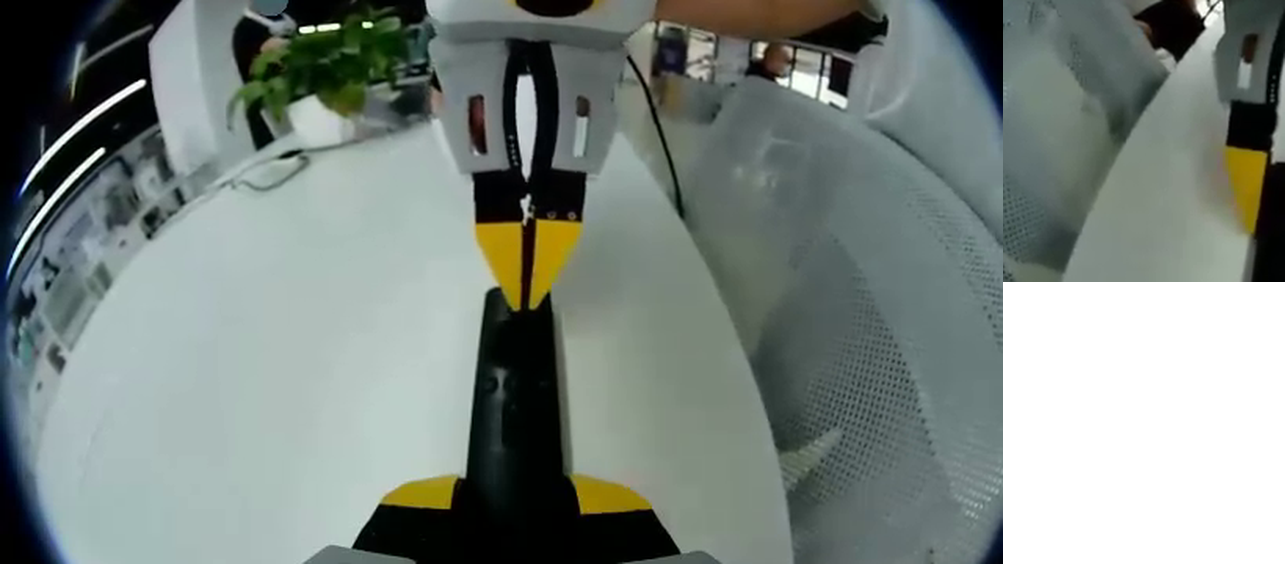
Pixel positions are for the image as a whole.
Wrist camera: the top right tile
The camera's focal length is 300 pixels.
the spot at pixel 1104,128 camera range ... 260 millimeters
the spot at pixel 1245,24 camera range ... 131 millimeters
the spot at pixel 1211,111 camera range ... 224 millimeters
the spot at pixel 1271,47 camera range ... 128 millimeters
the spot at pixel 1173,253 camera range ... 156 millimeters
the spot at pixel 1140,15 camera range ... 1087 millimeters
